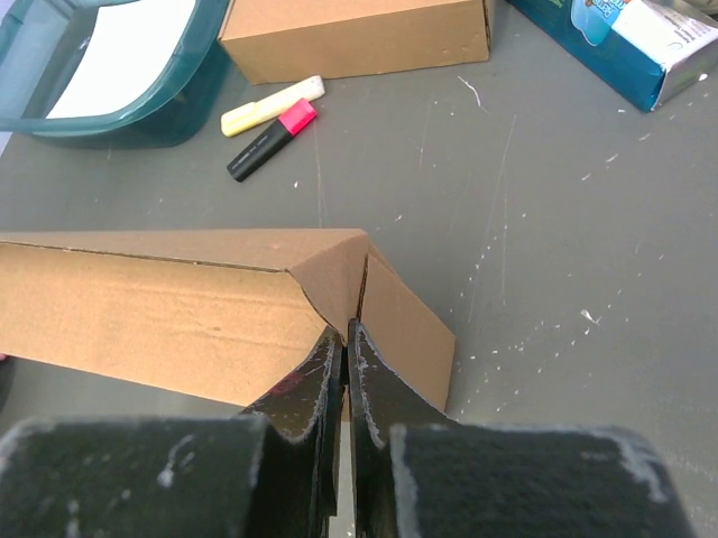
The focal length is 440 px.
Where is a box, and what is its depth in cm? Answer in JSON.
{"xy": [277, 39], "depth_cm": 41.9}
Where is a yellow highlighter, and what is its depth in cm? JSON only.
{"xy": [250, 114], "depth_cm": 45.4}
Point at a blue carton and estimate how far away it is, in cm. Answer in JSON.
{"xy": [646, 47], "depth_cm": 29.9}
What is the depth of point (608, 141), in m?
0.328
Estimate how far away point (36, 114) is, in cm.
59.8
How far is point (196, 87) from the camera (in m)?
0.469
